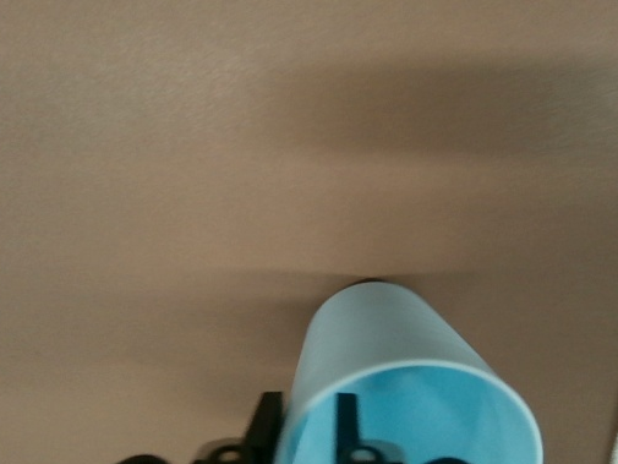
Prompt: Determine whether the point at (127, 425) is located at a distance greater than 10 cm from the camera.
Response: yep

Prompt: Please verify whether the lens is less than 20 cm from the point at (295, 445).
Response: yep

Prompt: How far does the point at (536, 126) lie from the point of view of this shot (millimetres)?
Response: 179 mm

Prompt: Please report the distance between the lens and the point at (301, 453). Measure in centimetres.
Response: 15.8 cm

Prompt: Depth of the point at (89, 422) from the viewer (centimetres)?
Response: 22.8 cm

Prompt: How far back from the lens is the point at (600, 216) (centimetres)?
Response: 18.5 cm

